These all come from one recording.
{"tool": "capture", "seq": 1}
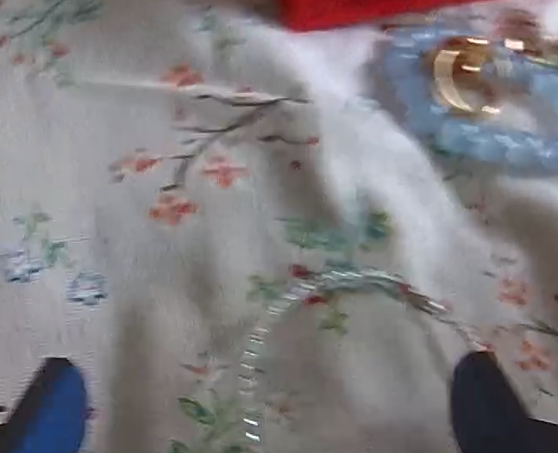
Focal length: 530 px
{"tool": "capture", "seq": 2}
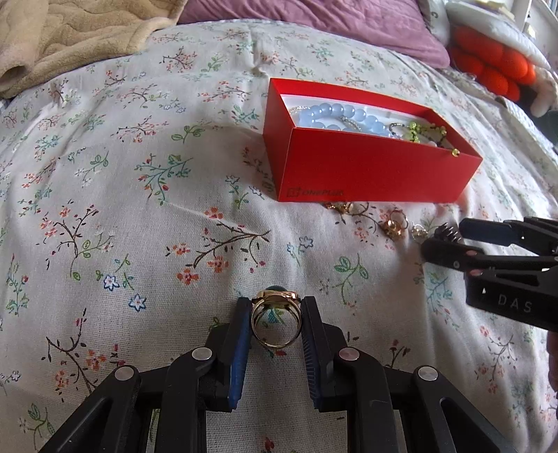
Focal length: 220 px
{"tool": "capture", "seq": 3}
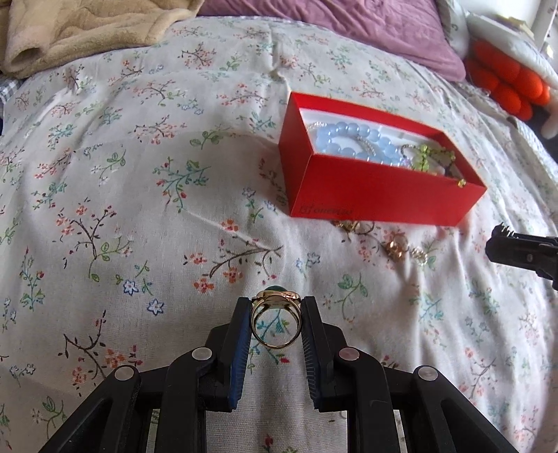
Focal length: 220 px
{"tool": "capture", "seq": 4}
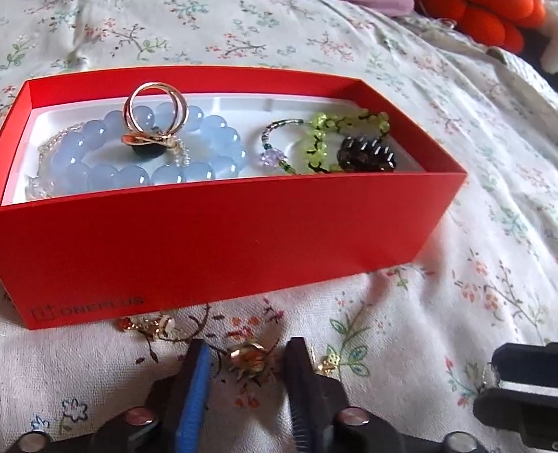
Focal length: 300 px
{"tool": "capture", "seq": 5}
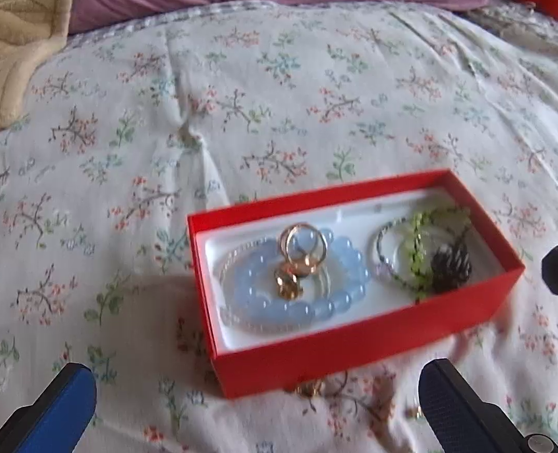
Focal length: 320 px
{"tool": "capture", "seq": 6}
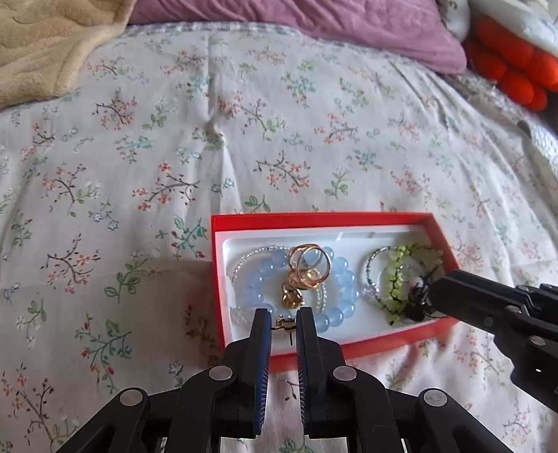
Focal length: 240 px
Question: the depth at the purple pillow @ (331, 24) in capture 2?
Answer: Around 48.4 centimeters.

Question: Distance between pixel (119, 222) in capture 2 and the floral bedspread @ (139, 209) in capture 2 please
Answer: I get 1.6 centimeters.

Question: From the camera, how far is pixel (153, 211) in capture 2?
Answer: Maybe 14.9 centimeters.

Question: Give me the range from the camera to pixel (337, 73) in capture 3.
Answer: Roughly 34.1 centimeters.

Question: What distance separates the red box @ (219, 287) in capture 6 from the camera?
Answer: Estimated at 16.3 centimeters.

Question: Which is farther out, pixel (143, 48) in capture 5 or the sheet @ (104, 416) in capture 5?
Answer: The farther one is pixel (143, 48) in capture 5.

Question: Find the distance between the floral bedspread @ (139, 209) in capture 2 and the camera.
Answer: The camera is 14.9 centimeters from the floral bedspread @ (139, 209) in capture 2.

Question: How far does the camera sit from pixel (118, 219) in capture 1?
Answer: I'd say 16.7 centimeters.

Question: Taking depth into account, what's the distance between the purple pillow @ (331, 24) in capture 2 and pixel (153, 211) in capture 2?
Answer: Somewhere around 65.8 centimeters.

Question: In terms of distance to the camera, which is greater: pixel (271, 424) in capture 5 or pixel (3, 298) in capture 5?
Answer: pixel (3, 298) in capture 5

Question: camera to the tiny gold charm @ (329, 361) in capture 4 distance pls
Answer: I'd estimate 12.6 centimeters.

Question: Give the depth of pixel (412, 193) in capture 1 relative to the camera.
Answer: The depth is 18.3 centimeters.

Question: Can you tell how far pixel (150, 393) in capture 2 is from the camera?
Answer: The depth is 5.9 centimeters.

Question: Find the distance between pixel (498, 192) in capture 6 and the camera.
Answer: It's about 34.3 centimeters away.

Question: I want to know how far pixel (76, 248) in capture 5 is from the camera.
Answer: 26.0 centimeters, roughly.

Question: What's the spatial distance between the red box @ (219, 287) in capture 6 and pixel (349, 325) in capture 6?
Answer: Roughly 8.4 centimeters in a straight line.

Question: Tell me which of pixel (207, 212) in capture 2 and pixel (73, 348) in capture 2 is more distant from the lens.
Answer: The farther one is pixel (207, 212) in capture 2.

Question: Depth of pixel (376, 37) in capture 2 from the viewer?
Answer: Around 50.8 centimeters.

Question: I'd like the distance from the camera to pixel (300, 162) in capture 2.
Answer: It's 15.1 centimeters away.

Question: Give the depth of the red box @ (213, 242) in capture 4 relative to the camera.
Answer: Roughly 10.6 centimeters.

